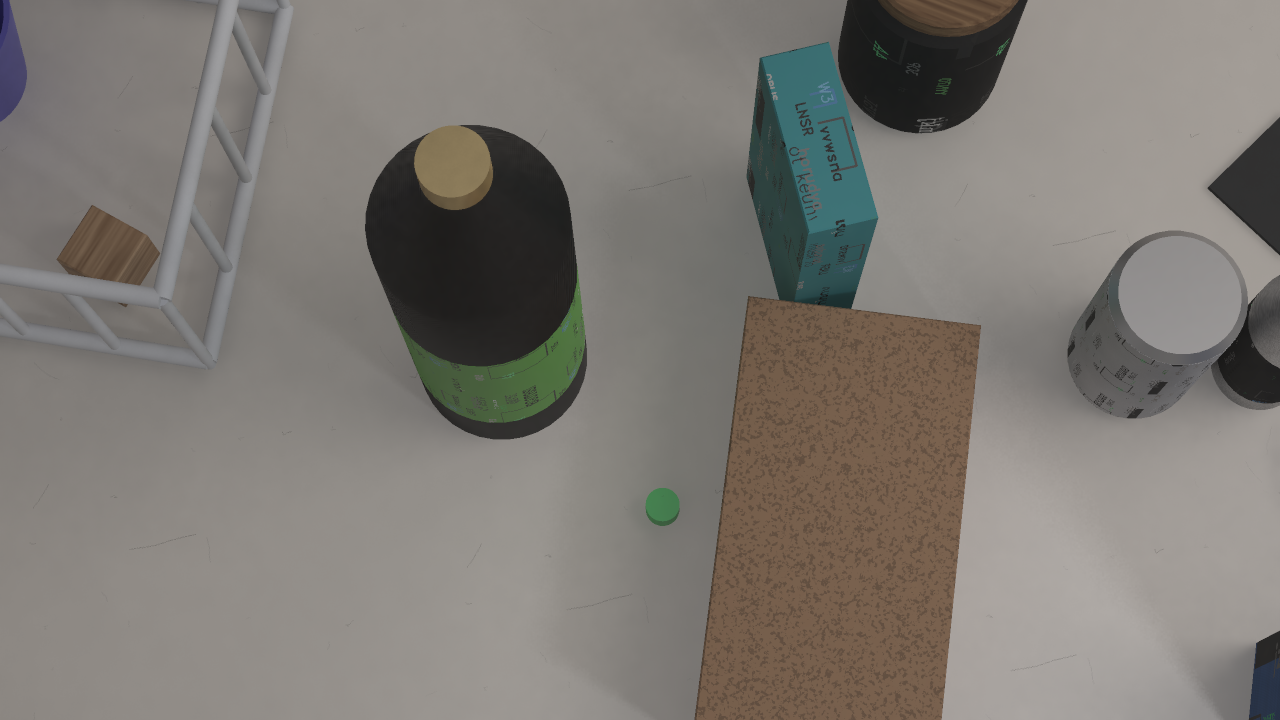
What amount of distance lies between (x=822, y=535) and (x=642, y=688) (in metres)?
0.127

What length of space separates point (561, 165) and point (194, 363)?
0.721ft

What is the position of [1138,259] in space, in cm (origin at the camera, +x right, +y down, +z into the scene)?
(23.6, -4.8, 110.1)

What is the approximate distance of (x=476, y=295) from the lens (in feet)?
3.184

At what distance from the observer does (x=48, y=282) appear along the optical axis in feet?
3.598

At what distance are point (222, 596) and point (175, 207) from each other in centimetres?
21.0

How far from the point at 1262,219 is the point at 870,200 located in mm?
283

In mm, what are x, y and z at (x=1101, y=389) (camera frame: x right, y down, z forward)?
(233, 15, 1176)

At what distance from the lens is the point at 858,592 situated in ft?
3.682

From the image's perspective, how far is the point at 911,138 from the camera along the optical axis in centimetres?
124.6

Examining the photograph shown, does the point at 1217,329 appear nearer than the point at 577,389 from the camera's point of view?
Yes

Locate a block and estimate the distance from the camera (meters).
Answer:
[108, 250], 1.198 meters

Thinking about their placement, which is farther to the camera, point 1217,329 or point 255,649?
point 255,649

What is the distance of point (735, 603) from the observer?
44.15 inches

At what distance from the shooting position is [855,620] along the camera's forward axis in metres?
1.119

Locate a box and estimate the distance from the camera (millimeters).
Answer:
(809,179), 1060 millimeters

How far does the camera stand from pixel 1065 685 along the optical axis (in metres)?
1.173

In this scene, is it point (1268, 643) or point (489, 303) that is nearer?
point (489, 303)

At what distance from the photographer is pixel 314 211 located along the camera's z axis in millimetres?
1239
